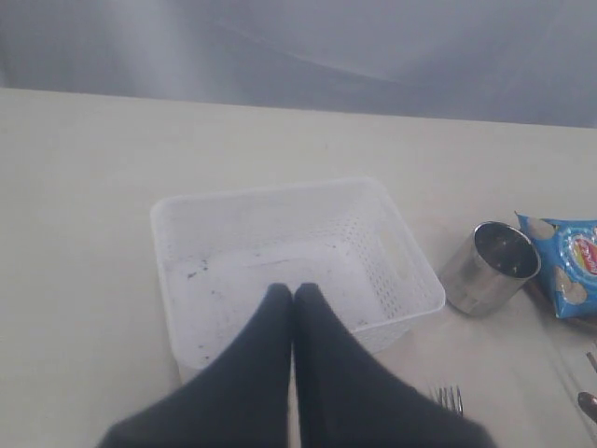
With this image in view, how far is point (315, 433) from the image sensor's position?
2.36 inches

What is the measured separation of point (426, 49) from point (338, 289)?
26.18 inches

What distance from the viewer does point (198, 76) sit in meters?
0.932

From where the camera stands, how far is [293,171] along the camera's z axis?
585mm

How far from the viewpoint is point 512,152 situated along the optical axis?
0.715 meters

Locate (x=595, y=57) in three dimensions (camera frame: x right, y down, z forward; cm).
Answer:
(63.8, -31.2, 99.0)

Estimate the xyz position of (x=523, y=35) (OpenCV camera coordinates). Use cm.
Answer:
(45.9, -34.1, 94.0)

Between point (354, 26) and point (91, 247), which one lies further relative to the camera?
point (354, 26)

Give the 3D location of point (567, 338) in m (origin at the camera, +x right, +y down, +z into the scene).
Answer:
(0.288, 0.143, 0.494)

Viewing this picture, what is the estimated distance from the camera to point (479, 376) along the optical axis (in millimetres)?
442

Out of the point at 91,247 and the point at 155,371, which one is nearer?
the point at 155,371

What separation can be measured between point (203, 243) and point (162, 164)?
0.470 ft

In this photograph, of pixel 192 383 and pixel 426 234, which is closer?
pixel 192 383

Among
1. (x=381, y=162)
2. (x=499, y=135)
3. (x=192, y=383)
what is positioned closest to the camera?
(x=192, y=383)

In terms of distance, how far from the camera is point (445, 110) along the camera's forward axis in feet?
3.507

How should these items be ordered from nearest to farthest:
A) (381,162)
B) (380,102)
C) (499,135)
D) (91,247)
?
(91,247) < (381,162) < (499,135) < (380,102)

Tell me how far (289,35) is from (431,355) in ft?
2.196

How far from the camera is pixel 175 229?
1.373 feet

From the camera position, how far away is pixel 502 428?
1.353ft

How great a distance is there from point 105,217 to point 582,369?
511 mm

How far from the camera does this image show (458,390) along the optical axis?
42.7 cm

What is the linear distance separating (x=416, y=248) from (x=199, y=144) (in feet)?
1.002

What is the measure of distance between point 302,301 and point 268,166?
0.483m
